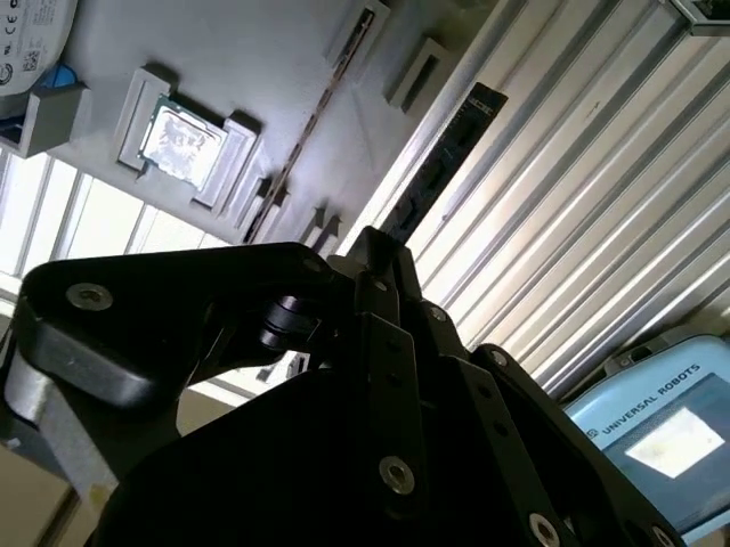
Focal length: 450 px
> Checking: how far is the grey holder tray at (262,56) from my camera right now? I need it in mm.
approximately 227 mm
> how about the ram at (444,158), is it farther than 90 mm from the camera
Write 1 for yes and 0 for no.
1
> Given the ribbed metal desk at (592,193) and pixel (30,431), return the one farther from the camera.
the ribbed metal desk at (592,193)
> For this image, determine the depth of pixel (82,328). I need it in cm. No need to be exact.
approximately 7 cm
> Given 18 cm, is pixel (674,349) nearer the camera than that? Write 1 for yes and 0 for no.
0
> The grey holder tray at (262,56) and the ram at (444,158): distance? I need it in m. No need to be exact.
approximately 0.14 m
